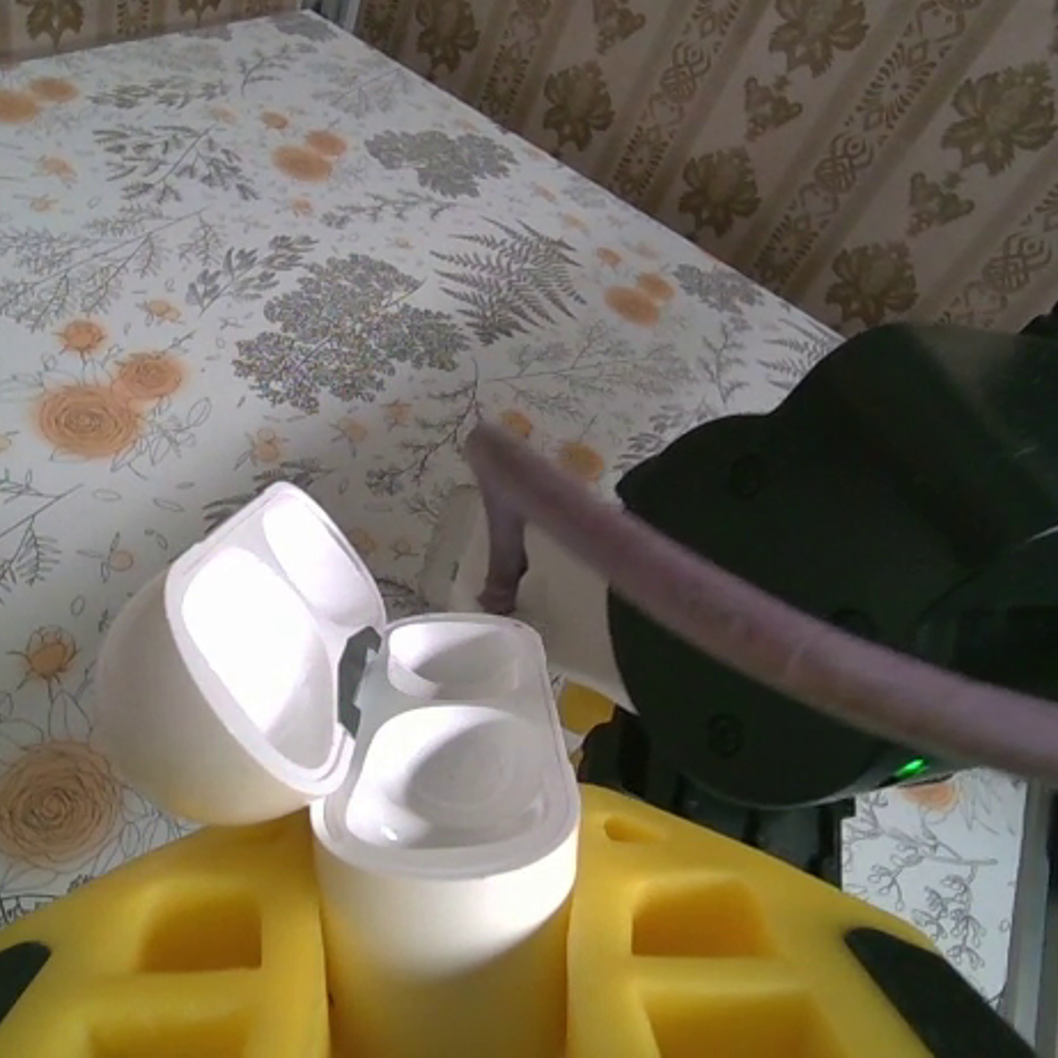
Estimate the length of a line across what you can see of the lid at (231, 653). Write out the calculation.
Physical size ≈ 2.1 cm
Edge pixels: (165, 576), (342, 781)
Size in pixels = √((342 - 165)² + (781 - 576)²) = 271 px
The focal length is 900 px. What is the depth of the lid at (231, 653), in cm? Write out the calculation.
Distance from the camera = focal length · physical size / size in pixels = 900 · 2.1 / 271 = 7.0 cm
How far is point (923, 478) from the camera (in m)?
0.107
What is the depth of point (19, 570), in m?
0.331
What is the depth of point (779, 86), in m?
0.661
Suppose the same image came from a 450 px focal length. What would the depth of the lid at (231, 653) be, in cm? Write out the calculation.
Distance from the camera = focal length · physical size / size in pixels = 450 · 2.1 / 271 = 3.5 cm
